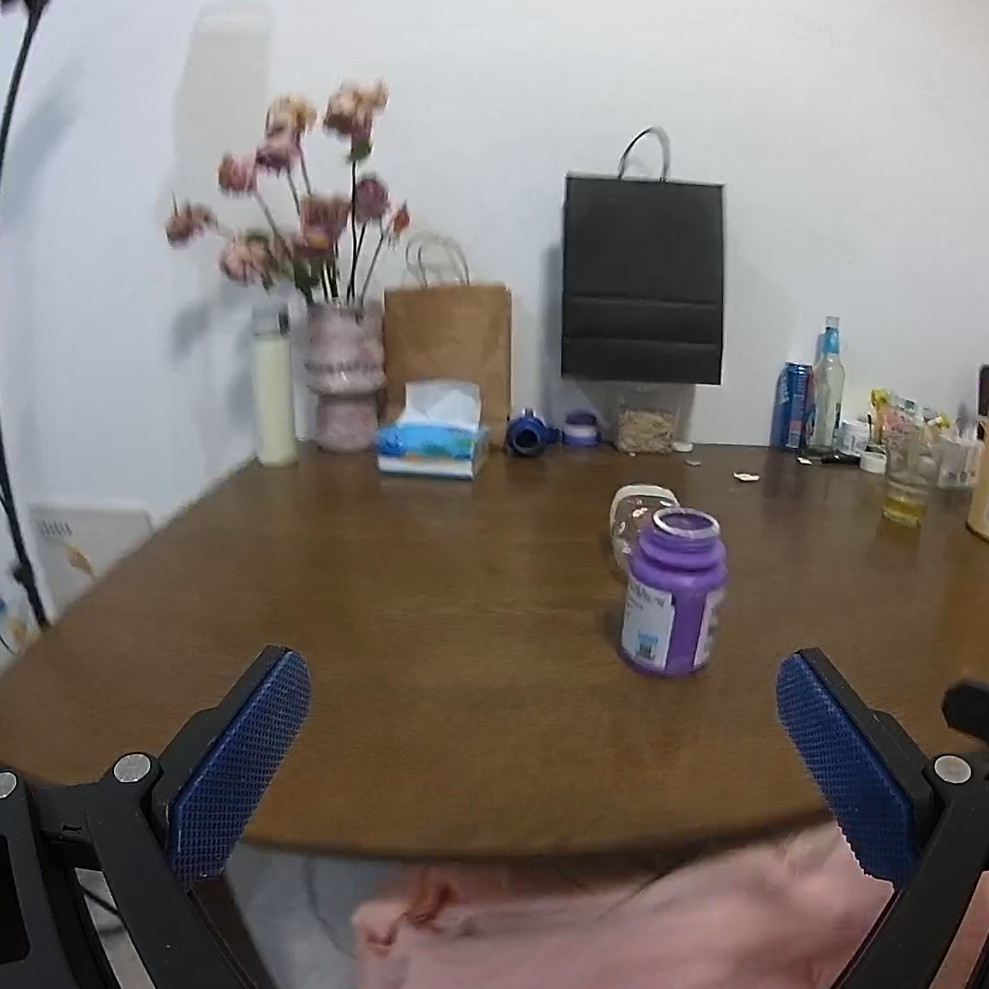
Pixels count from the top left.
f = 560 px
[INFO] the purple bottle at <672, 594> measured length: 0.106 m
